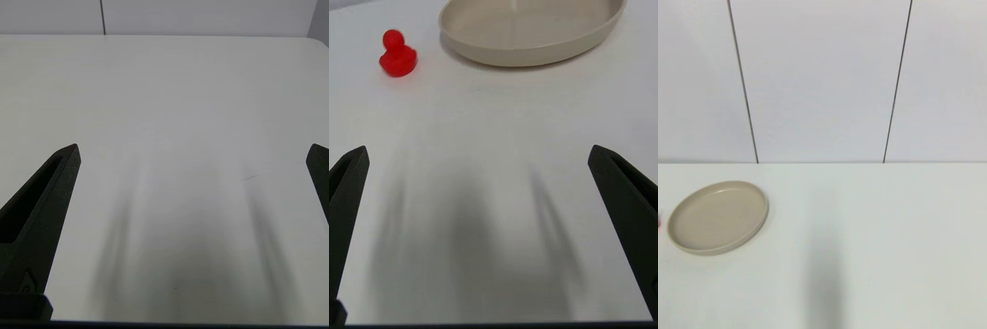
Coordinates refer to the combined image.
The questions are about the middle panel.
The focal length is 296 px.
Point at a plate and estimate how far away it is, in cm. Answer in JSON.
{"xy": [529, 50], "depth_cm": 29.0}
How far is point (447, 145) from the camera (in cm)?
26.1
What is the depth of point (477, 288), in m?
0.18
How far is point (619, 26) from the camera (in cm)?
33.9
